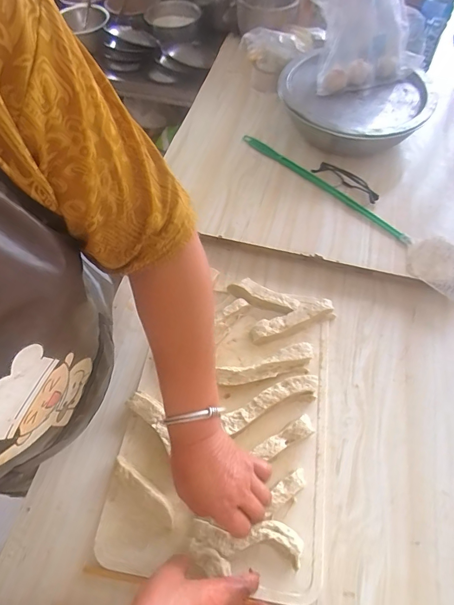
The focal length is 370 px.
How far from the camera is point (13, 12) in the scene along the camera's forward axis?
0.180 meters

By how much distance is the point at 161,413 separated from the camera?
1.692 feet

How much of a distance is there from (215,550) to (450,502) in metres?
0.305

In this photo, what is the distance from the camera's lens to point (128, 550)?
0.449 metres

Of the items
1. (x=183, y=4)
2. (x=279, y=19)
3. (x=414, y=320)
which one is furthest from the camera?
(x=183, y=4)

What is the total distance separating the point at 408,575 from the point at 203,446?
0.296m

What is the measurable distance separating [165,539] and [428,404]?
40.1cm

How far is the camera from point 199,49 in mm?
1160

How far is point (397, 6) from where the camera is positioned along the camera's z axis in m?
0.669

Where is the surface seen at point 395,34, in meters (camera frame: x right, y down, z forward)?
(0.328, -0.521, 0.721)

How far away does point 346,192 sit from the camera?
2.311ft

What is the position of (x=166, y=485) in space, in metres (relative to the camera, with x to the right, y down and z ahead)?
(-0.079, 0.240, 0.485)

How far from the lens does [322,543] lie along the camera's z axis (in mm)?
451

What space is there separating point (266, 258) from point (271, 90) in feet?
1.414

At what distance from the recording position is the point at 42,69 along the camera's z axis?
19.7 centimetres

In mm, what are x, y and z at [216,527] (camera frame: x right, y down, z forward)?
(-13, 267, 440)

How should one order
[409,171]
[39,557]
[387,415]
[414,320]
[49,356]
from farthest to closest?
[409,171] → [414,320] → [387,415] → [39,557] → [49,356]

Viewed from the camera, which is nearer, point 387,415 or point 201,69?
point 387,415

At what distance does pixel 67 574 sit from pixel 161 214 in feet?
1.444

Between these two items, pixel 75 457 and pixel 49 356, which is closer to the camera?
pixel 49 356

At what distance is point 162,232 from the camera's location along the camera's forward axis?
1.008 feet

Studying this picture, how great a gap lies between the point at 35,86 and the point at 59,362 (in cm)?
19.3

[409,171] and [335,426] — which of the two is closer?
[335,426]
